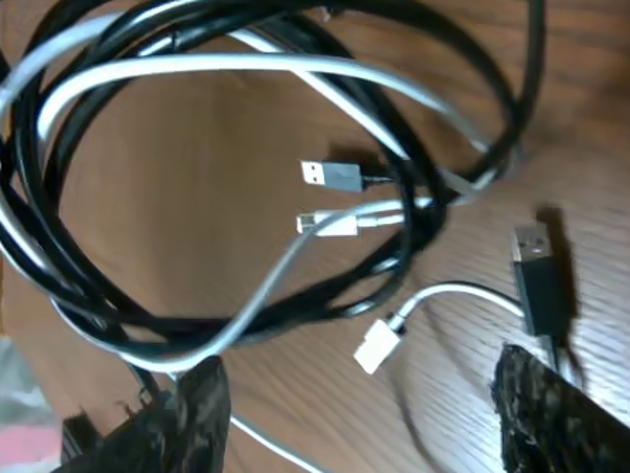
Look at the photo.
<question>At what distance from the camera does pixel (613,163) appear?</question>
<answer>~0.145 meters</answer>
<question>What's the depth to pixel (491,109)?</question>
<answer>~0.175 meters</answer>
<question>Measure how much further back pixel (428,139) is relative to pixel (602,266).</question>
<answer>~0.047 meters</answer>
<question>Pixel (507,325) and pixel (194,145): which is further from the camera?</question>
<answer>pixel (194,145)</answer>
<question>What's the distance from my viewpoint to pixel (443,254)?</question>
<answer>~0.194 meters</answer>
